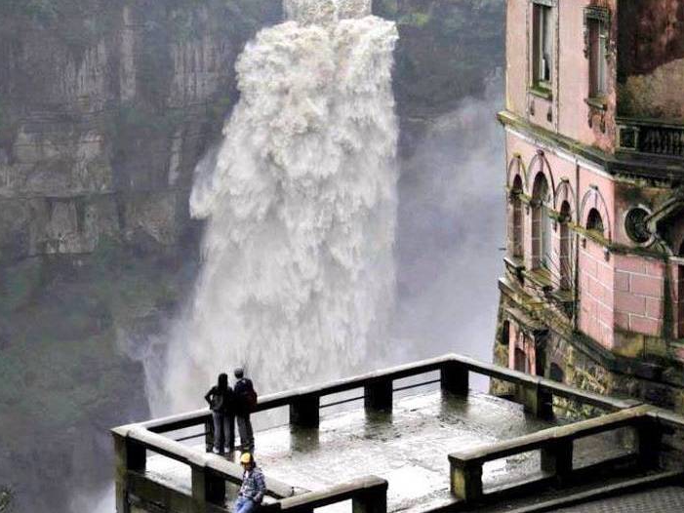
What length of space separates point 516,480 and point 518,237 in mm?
15208

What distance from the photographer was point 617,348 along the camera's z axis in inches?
1493

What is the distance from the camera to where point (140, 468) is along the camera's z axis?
31248 mm

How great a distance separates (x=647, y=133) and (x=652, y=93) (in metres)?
0.85

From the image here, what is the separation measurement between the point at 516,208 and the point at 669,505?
16.1m

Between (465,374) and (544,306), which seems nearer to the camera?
(465,374)

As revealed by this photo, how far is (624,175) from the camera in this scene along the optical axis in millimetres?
37143

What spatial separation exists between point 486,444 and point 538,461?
3.05ft

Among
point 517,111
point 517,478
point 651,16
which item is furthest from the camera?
point 517,111

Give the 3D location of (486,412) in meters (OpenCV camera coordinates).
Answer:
(2.69, 2.90, 35.25)

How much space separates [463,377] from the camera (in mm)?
36249

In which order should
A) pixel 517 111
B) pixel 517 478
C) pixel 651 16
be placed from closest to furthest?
pixel 517 478, pixel 651 16, pixel 517 111

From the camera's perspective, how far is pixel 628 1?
37056 mm

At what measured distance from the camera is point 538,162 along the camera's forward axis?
141 ft

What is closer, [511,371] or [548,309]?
[511,371]

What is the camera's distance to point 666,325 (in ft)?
121

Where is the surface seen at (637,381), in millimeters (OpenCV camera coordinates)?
(5856, 2484, 37515)

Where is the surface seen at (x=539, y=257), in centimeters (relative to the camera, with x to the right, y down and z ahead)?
(462, 3, 4435)

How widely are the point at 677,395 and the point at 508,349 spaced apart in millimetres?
9905

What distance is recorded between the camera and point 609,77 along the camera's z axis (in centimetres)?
3786

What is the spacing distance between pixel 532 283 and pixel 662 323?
24.2ft

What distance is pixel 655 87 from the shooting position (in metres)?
37.0

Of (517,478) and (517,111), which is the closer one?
(517,478)
